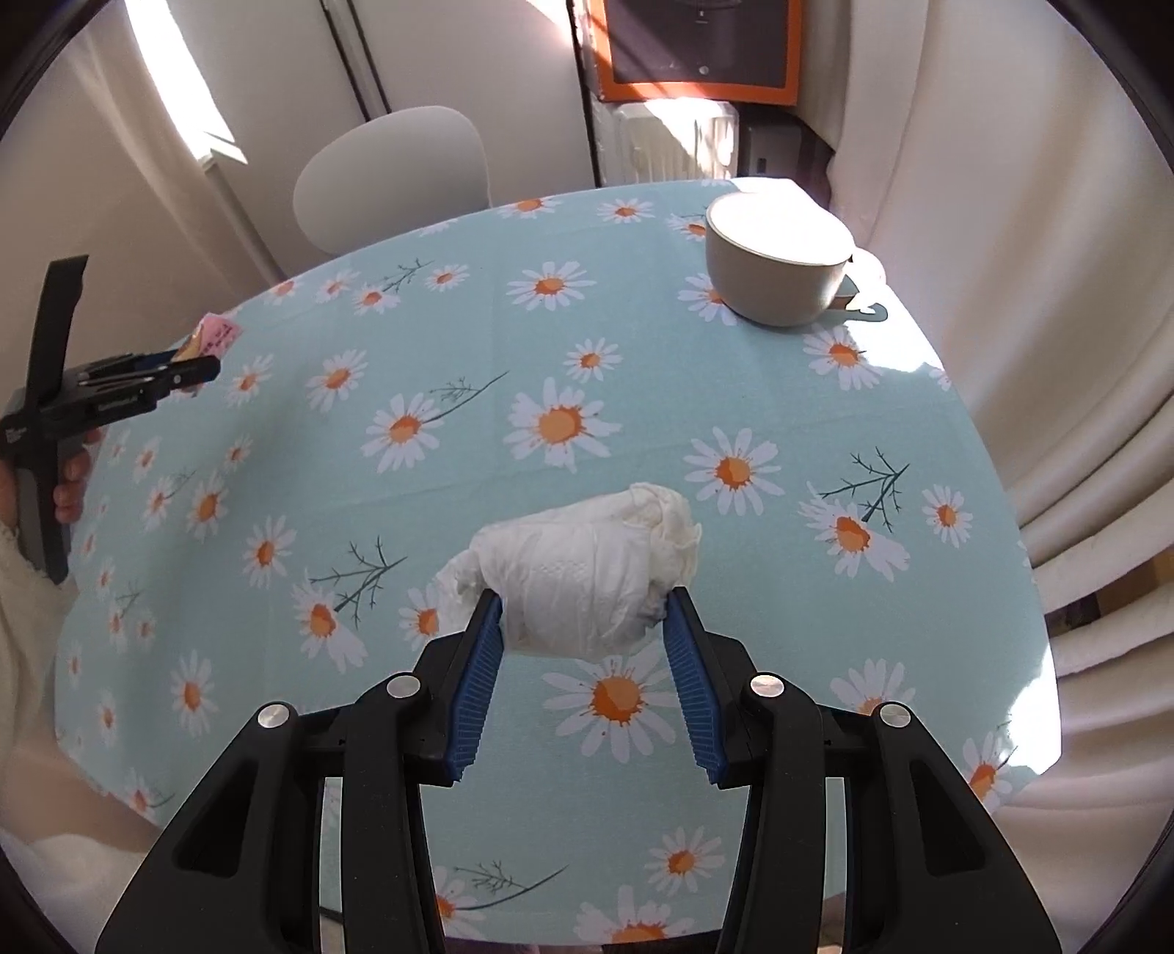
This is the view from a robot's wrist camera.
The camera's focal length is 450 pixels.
Q: If this photo were printed on thin paper, held up to a light and viewed from the back, on which side would the beige mug be: right or left?
Options: left | right
A: left
Q: Stretching a string straight from the camera to each, which of the beige mug or the crumpled white tissue needs more string?
Options: the beige mug | the crumpled white tissue
A: the beige mug
Q: Would the beige mug take up less of the picture if it were relocated to the crumpled white tissue's position?
Options: no | yes
A: no
Q: Which border of the image, left or right, is farther from the beige mug?
Options: right | left
A: left
